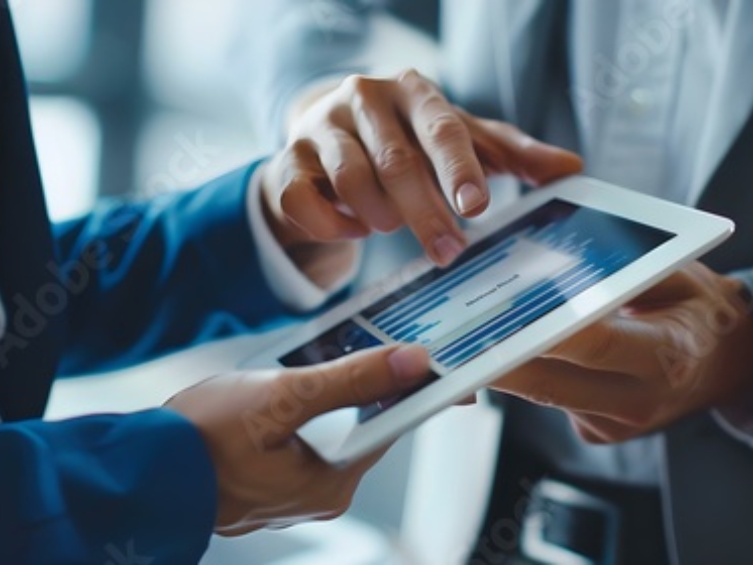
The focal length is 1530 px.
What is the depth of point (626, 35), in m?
1.021
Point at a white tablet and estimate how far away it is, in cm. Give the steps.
Position in the image: (497, 301)
Endpoints: (303, 426), (691, 208)
Span in the image = √((691 - 303)² + (426 - 208)²) = 445 px
True span ≈ 21.9 cm
Distance = focal length · true span / span in the image = 1530 · 21.9 / 445 = 75.3 cm
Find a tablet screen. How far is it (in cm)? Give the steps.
Position in the image: (493, 289)
Endpoints: (287, 366), (667, 233)
Span in the image = √((667 - 287)² + (366 - 233)²) = 403 px
True span ≈ 20.2 cm
Distance = focal length · true span / span in the image = 1530 · 20.2 / 403 = 76.7 cm
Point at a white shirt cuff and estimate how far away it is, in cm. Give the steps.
Position in the image: (283, 265)
Endpoints: (249, 180), (317, 305)
Span in the image = √((317 - 249)² + (305 - 180)²) = 142 px
True span ≈ 8.7 cm
Distance = focal length · true span / span in the image = 1530 · 8.7 / 142 = 93.7 cm
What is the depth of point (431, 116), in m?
0.821
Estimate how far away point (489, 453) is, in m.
1.070
